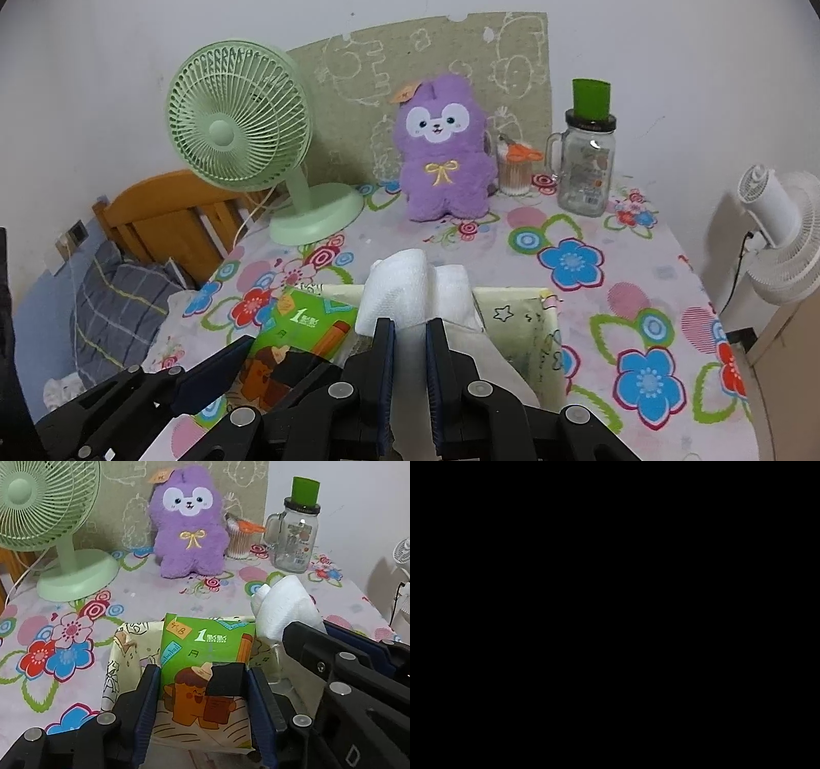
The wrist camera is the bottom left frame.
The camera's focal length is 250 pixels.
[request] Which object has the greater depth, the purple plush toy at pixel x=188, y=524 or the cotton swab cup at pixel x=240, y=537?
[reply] The cotton swab cup.
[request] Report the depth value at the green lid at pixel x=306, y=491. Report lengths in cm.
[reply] 38.9 cm.
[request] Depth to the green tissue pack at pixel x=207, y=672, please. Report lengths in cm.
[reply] 11.3 cm.
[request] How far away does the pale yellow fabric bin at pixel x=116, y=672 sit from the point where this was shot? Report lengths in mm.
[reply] 178 mm.
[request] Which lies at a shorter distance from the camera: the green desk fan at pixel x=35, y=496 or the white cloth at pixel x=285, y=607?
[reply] The white cloth.
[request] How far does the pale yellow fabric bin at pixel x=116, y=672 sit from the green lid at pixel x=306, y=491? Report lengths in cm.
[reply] 41.5 cm.
